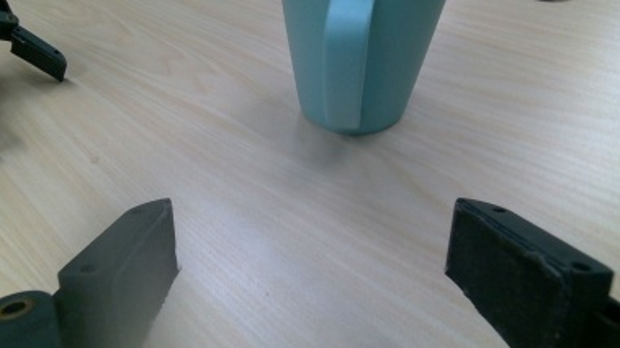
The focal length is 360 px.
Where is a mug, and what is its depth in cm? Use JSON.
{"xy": [360, 40], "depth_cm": 13.4}
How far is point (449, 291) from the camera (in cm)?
15.5
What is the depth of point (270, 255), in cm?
17.3
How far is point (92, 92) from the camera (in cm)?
27.3
